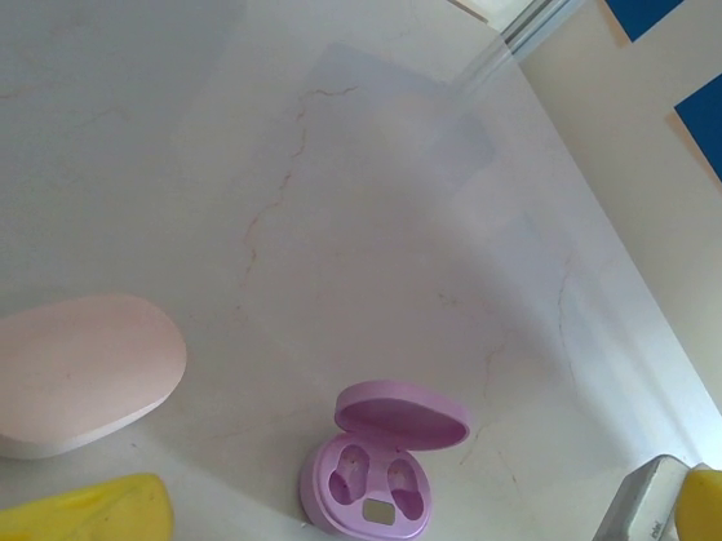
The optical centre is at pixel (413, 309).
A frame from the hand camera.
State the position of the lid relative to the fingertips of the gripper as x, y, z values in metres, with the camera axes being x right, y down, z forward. [-0.007, 0.006, 0.103]
